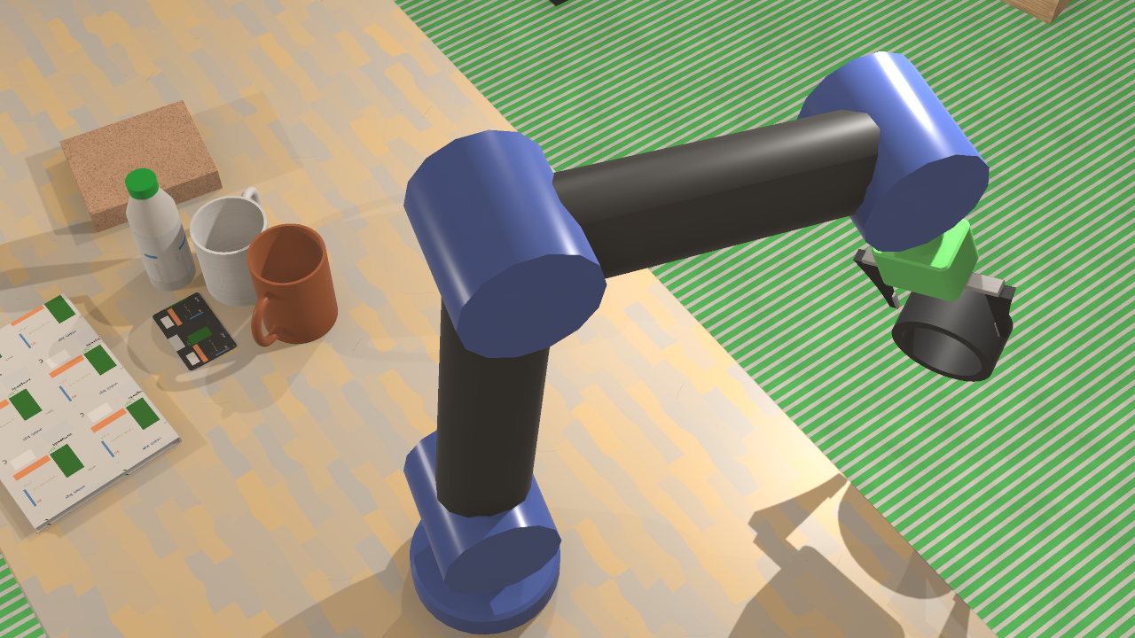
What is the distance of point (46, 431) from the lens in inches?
55.64

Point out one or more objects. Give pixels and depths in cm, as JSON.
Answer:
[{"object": "book", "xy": [69, 415], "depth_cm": 142.4}]

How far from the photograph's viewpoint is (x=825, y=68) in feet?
8.733

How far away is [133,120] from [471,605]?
28.04 inches

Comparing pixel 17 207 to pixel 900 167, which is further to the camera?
pixel 17 207

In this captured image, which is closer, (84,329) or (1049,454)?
(84,329)

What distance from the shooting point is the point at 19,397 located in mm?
1436

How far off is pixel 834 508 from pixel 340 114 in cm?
72.8

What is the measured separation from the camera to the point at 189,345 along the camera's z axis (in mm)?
1485

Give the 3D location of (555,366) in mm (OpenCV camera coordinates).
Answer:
(-12, 48, 1475)

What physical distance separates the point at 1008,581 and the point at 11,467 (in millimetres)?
1361

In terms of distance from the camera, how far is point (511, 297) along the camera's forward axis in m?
0.925

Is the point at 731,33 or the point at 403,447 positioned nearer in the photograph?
the point at 403,447

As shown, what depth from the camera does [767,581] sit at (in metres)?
1.338

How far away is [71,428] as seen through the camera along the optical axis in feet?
4.644

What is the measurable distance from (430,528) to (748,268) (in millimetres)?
1268

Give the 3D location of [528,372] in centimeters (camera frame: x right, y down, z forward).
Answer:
(-2.8, 3.8, 103.6)

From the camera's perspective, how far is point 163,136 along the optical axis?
5.295ft
